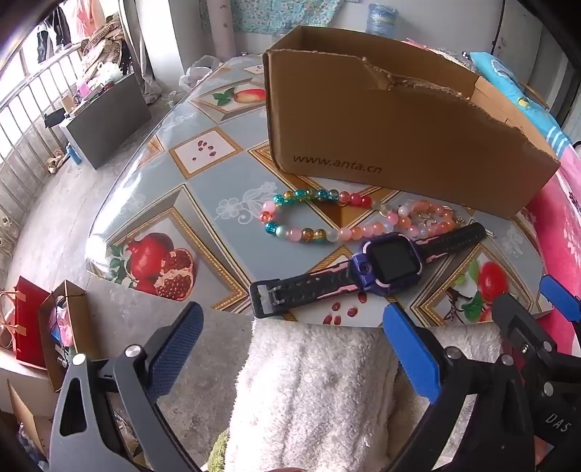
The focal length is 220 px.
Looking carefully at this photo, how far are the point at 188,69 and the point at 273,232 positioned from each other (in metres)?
1.78

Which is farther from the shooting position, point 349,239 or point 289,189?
point 289,189

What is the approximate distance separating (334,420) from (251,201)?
17.4 centimetres

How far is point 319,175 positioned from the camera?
0.625 ft

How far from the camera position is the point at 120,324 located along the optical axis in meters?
0.57

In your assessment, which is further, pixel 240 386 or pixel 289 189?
pixel 289 189

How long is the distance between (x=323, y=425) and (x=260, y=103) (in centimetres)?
35.2

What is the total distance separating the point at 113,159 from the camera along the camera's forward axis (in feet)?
3.15

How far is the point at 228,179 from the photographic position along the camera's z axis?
0.19m

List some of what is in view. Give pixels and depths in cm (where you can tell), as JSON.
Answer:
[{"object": "multicoloured bead bracelet", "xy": [309, 217]}, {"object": "white fleecy garment", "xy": [312, 391], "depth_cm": 11.3}, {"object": "pink-orange bead bracelet", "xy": [429, 217]}, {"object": "open cardboard box", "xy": [392, 123], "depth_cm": 12.7}, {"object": "fruit-patterned table", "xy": [203, 203], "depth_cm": 18.2}]

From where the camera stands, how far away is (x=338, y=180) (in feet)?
0.63

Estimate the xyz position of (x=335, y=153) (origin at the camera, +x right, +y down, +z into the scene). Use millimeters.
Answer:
(36, -72, 165)

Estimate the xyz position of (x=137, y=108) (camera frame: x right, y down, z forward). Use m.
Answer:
(-1.010, -0.895, 1.007)

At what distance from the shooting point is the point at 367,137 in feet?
0.47

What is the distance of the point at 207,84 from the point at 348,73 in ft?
1.16

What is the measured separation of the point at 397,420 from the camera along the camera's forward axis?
4.29 inches

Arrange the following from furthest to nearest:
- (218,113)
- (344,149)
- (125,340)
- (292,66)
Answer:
(125,340) → (218,113) → (344,149) → (292,66)

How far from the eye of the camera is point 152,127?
42.65 inches
